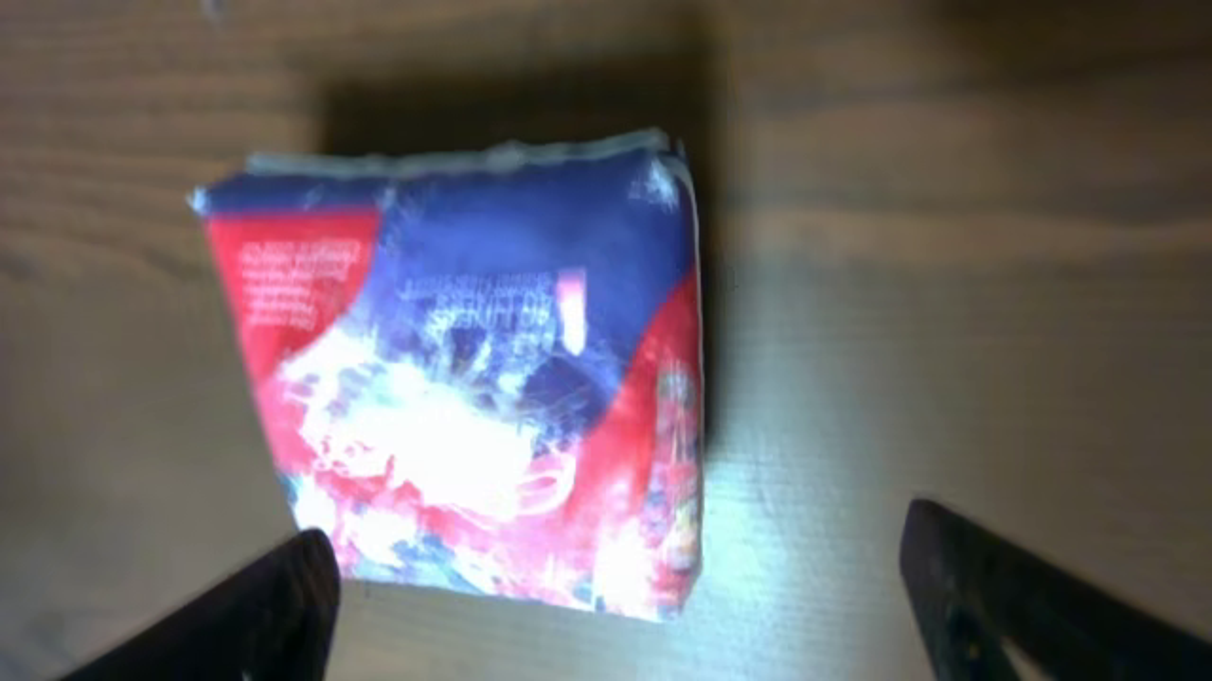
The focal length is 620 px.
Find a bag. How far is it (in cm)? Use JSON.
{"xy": [461, 286], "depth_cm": 14.9}
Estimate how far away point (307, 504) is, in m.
0.178
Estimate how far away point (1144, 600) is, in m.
0.186
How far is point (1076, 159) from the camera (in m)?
0.152
